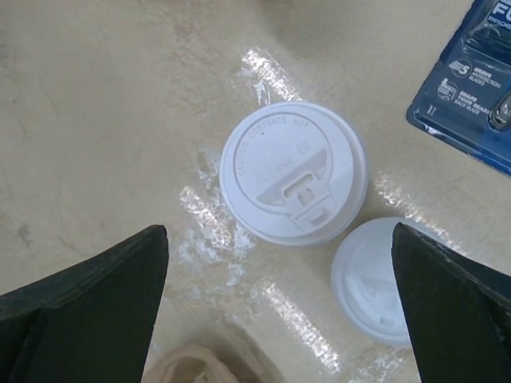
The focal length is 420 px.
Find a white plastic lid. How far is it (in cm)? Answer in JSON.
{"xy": [293, 164], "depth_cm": 24.1}
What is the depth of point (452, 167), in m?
0.33
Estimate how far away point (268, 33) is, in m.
0.38
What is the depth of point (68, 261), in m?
0.41
